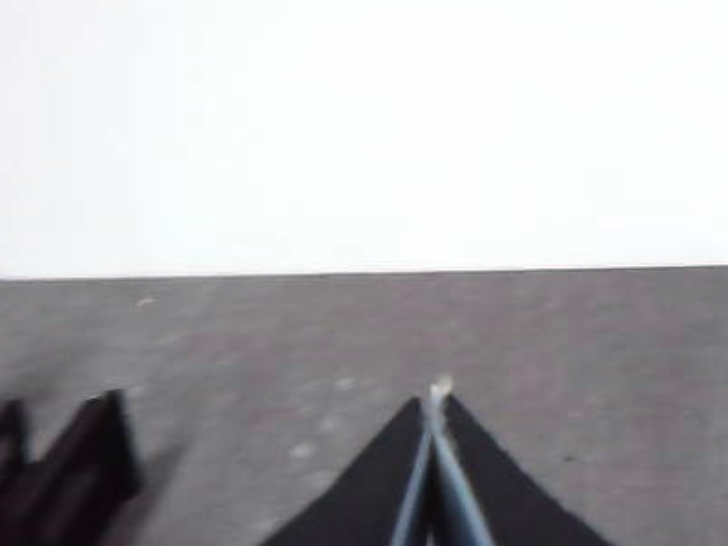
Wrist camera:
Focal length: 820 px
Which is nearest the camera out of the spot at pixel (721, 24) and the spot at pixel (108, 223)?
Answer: the spot at pixel (721, 24)
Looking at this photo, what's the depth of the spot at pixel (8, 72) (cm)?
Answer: about 79.9 cm
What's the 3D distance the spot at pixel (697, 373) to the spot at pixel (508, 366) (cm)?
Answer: about 14.7 cm
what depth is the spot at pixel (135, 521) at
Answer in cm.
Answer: about 54.2 cm
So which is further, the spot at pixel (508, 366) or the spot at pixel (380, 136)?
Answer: the spot at pixel (380, 136)
